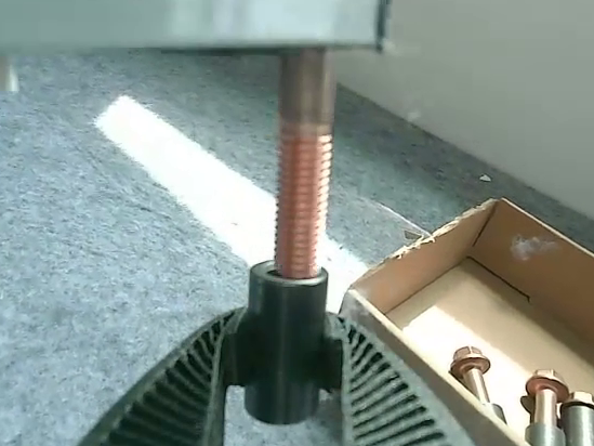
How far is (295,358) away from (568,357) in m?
0.248

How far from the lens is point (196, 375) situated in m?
0.097

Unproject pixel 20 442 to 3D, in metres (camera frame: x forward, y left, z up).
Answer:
(0.199, 0.111, -0.088)

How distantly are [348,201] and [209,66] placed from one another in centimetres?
24.9

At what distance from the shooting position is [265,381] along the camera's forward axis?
0.110 meters

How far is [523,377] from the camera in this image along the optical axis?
0.888 feet

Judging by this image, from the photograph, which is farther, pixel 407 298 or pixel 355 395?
pixel 407 298

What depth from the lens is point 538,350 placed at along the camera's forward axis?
0.947 ft

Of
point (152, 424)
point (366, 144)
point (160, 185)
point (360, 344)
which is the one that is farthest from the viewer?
point (366, 144)

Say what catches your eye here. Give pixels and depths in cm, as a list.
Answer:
- sleeve [286,380]: 10.9 cm

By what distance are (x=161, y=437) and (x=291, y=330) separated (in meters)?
0.035

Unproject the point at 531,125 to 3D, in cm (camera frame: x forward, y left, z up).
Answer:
(43.4, -21.0, 8.8)

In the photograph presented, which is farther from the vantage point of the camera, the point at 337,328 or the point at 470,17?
the point at 470,17

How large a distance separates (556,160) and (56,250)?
0.403 meters

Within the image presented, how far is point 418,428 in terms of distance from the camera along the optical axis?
3.38 inches

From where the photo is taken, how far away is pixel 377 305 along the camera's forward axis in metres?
0.271

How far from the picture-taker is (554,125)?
0.422 metres

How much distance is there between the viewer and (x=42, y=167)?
1.109ft
